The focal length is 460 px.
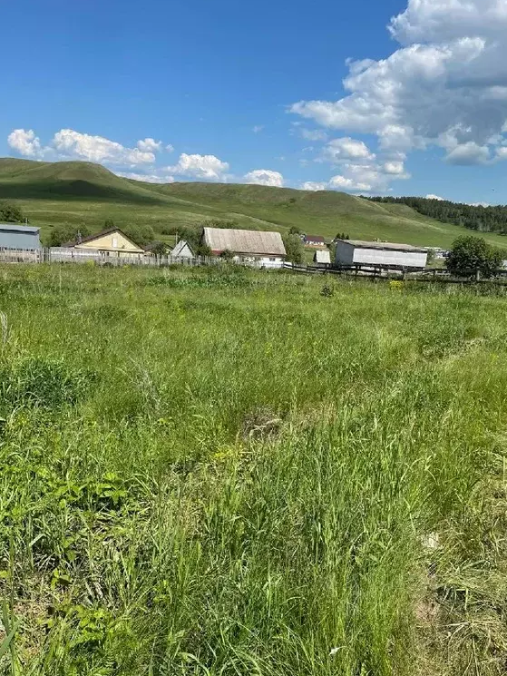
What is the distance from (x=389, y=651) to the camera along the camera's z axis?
201cm

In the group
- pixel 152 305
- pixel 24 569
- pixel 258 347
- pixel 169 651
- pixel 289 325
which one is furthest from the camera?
pixel 152 305

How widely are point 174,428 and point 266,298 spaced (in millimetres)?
11798

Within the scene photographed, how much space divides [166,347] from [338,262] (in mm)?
70475

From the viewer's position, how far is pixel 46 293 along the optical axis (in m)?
12.9

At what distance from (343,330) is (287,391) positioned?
13.9 feet

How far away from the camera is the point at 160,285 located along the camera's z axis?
19.5 metres

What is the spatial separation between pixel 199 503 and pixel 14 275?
19.9 m

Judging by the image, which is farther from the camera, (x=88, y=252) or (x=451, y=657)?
(x=88, y=252)

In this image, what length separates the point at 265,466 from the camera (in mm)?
3002

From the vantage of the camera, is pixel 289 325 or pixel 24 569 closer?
pixel 24 569

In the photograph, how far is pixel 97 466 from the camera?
9.81ft

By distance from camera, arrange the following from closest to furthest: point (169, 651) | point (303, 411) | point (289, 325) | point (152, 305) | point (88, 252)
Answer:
point (169, 651)
point (303, 411)
point (289, 325)
point (152, 305)
point (88, 252)

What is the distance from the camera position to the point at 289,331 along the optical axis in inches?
342

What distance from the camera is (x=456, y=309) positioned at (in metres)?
13.9

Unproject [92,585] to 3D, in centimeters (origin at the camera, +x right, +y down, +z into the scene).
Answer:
(-81, 124, 232)

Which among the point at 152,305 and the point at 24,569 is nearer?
the point at 24,569

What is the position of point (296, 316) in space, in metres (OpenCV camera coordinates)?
(1.01, -0.52, 10.89)

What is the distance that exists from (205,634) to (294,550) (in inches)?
25.8

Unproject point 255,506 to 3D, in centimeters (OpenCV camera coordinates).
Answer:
(1, 97, 264)

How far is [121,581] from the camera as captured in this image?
218 cm

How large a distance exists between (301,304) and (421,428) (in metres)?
9.81

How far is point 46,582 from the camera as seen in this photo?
2.38 m
